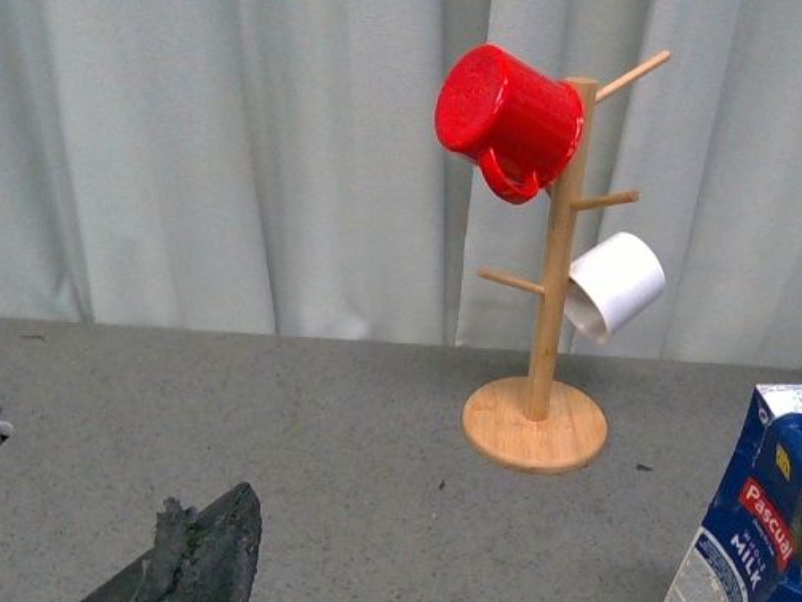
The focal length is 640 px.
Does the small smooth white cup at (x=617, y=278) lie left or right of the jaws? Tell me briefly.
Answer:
My answer: right.
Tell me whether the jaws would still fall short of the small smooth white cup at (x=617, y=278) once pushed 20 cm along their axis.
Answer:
yes
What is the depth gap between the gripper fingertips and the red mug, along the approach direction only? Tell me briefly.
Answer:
Close to 32.7 cm.
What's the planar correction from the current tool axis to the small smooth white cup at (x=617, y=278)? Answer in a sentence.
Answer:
Go 11.1 cm to the right and 10.5 cm down.
